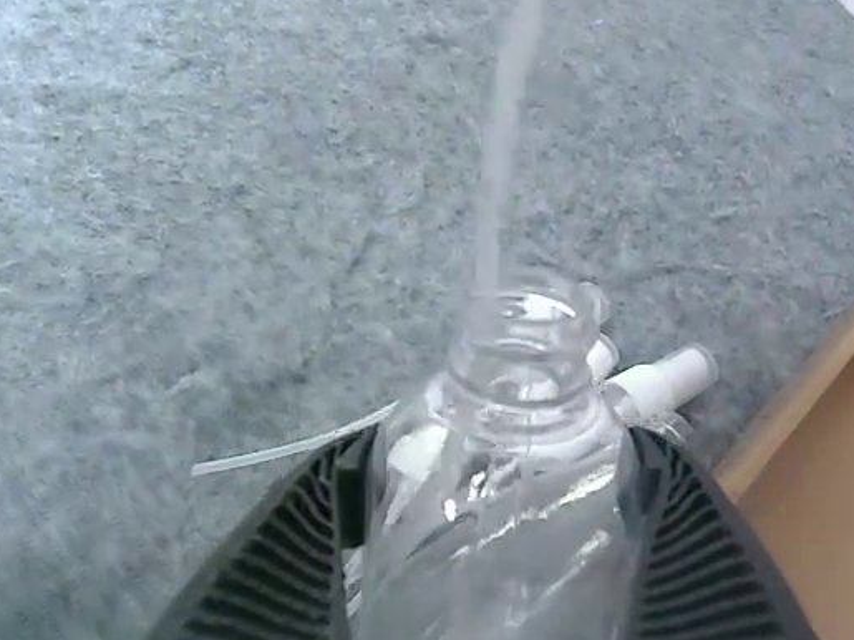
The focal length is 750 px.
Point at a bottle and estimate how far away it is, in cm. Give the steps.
Pixel: (499, 556)
Opposite edges: (370, 490), (625, 490)
Apparent size = 625 - 370 = 255 px
True size ≈ 4.3 cm
Depth = focal length * true size / apparent size = 750 * 4.3 / 255 = 12.6 cm
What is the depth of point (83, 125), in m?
0.28
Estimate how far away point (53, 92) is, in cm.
28.8
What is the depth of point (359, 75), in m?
0.32
